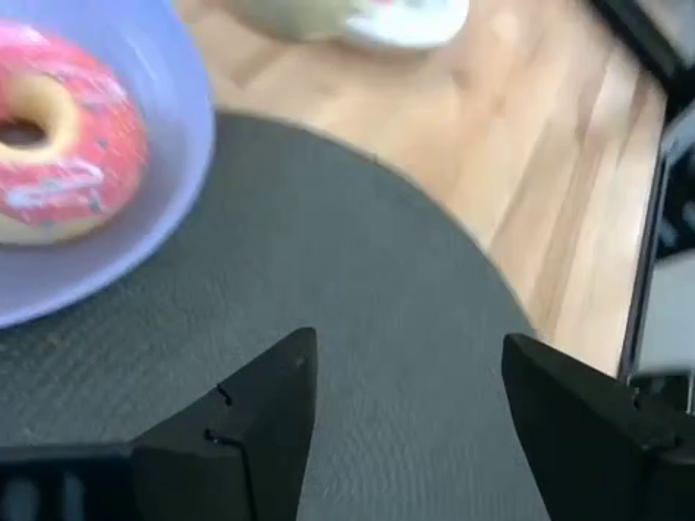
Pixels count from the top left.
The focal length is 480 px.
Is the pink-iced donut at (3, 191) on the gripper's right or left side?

Left

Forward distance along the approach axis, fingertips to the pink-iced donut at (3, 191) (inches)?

2.4 in

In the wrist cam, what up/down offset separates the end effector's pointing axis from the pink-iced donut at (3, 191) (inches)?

1.0 in up

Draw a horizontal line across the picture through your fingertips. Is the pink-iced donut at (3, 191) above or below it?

Above

